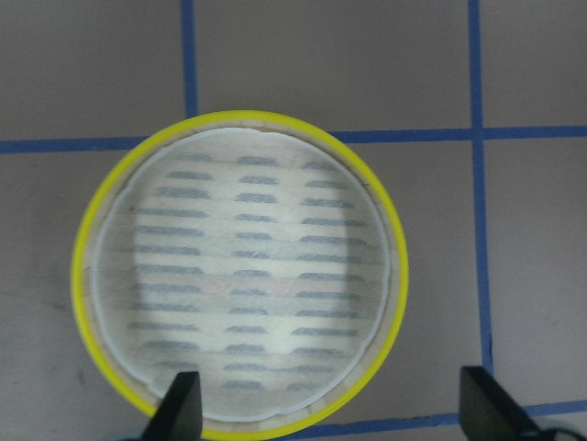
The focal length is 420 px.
Which of the spot at (74,258) or the spot at (535,310) is the shorter distance from the camera? Return JSON. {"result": "spot at (74,258)"}
Range to the spot at (41,134), in cm? Roughly is fine. Return JSON. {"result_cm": 32}
For this image, determine the depth of the spot at (482,340). In cm, please. Roughly is fine. Return JSON. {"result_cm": 35}
What's the length of the vector from the spot at (211,88) to the spot at (185,32), in cm? Roughly is fine. Return JSON. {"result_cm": 5}
What's the distance to the spot at (211,88) from the camera position, in cm? Roughly is fine. Return JSON. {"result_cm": 34}
